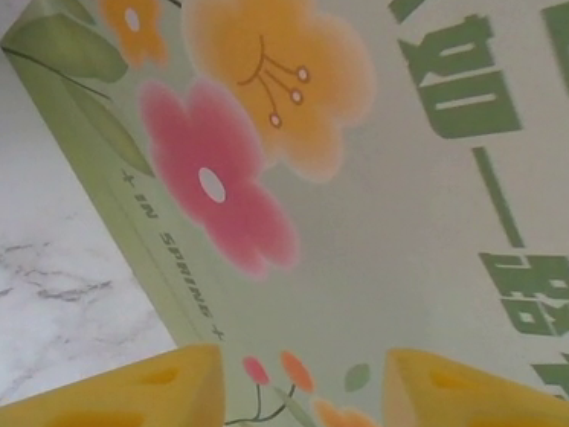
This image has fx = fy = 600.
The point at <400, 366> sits 8.3 centimeters from the camera.
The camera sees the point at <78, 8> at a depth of 18.3 centimeters.
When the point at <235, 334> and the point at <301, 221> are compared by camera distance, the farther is the point at <235, 334>.
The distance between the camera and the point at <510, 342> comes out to 12.9 centimeters.
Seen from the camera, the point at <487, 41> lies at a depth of 9.8 centimeters.
